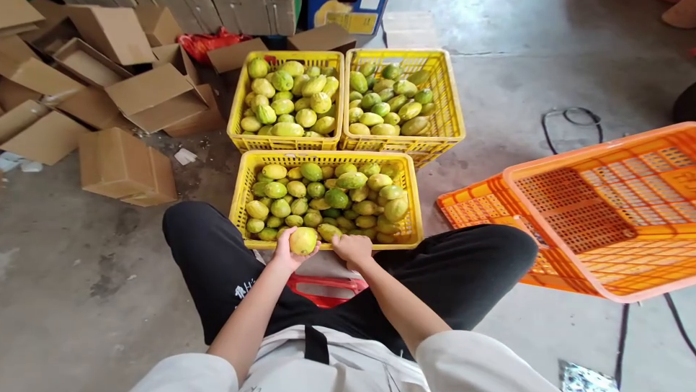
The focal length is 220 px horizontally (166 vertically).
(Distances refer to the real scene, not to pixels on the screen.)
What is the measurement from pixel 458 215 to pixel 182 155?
1.104 metres

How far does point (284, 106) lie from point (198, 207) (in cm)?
51.3

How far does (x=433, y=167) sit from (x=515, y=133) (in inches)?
16.93

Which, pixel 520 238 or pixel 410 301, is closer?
pixel 410 301

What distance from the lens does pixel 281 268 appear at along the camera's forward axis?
393mm

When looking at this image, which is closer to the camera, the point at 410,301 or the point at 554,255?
the point at 410,301

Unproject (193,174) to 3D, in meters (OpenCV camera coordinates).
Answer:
(-0.641, -0.118, 0.816)

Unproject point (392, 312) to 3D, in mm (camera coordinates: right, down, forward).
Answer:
(62, 233, 356)

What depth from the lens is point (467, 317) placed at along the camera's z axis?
1.270ft

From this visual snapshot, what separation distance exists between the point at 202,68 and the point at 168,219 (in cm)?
113.0

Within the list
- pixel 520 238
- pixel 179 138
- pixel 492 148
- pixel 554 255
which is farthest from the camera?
pixel 492 148

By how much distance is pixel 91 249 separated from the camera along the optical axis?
2.236 ft

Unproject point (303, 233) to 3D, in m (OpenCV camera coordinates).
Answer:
(-0.094, 0.103, 0.453)

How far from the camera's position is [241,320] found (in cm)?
31.0

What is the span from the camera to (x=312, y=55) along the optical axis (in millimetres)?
800

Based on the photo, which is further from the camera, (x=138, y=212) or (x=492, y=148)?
(x=492, y=148)

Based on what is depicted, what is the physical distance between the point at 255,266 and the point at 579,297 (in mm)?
1091

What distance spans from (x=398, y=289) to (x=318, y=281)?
354 mm

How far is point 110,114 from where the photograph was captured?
0.746 metres

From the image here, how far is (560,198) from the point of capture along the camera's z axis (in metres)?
1.047

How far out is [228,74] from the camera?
931mm

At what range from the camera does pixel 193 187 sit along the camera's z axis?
2.603 ft

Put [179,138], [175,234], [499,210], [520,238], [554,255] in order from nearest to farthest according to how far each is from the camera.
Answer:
[175,234] → [520,238] → [554,255] → [499,210] → [179,138]
